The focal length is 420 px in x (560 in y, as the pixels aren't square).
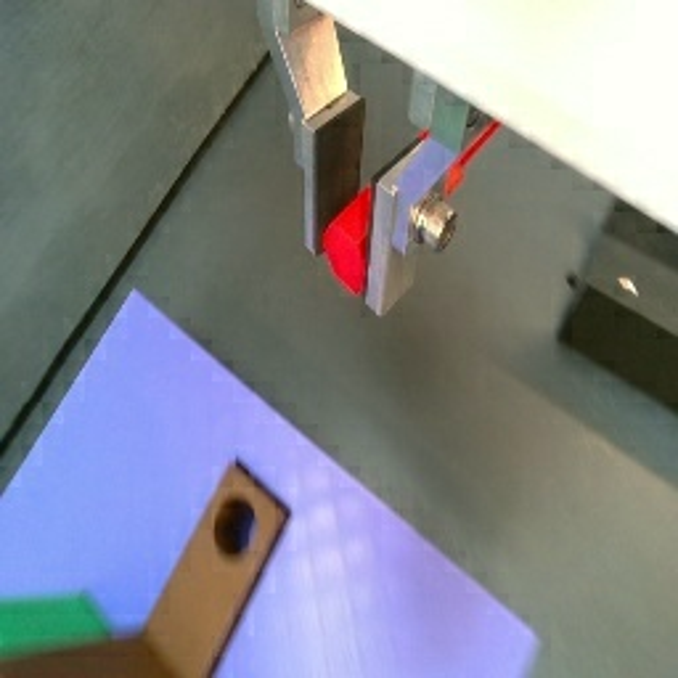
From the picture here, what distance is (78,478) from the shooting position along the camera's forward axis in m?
0.203

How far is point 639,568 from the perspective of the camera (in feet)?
0.650

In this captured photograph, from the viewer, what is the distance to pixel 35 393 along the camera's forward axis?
28.8 cm

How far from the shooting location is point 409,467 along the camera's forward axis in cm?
23.1

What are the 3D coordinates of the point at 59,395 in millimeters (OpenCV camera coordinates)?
(-188, 28, 285)

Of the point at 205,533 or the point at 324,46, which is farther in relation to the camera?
the point at 205,533

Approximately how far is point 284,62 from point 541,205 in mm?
206

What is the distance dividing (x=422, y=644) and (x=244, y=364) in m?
0.161

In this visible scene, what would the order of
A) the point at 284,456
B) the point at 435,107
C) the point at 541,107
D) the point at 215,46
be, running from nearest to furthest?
the point at 541,107
the point at 435,107
the point at 284,456
the point at 215,46

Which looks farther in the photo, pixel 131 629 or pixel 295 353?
pixel 295 353

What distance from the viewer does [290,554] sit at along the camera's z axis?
0.176 metres

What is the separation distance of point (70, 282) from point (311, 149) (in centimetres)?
22.9

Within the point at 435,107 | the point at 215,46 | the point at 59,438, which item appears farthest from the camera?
the point at 215,46

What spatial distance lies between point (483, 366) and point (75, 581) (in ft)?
0.734

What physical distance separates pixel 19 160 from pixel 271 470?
0.764 ft

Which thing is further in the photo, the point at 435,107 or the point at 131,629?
the point at 131,629

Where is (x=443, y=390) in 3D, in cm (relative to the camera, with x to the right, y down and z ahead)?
(6.5, 2.1, 24.0)

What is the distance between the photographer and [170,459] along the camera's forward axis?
198 millimetres

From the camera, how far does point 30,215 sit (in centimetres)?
27.2

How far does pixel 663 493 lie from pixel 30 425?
0.380 meters

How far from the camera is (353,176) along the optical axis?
0.505ft

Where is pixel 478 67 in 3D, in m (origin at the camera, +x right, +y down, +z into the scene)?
(0.024, -0.034, 0.068)

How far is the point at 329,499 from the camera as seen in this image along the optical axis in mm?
180
